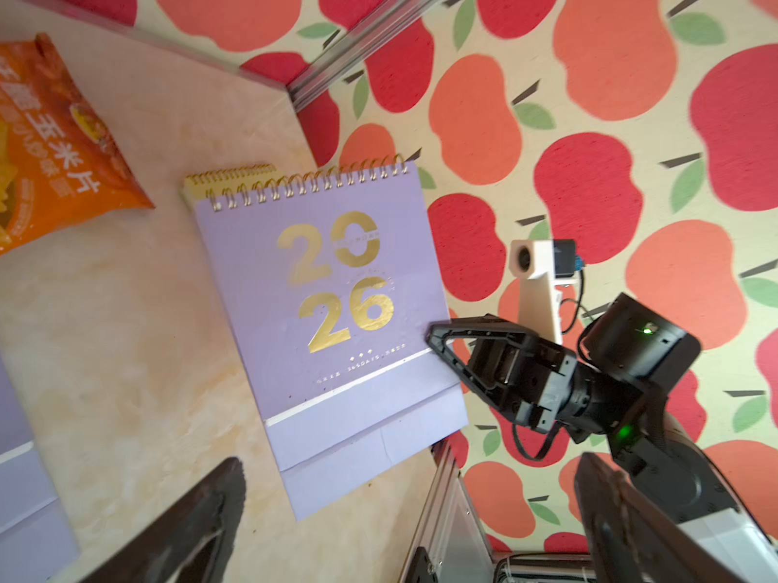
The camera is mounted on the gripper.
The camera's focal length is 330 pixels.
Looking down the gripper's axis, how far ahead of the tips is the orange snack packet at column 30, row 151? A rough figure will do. 17 cm
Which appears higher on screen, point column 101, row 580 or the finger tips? The finger tips
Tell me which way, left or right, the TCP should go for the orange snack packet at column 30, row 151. Left
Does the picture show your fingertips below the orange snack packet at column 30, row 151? Yes
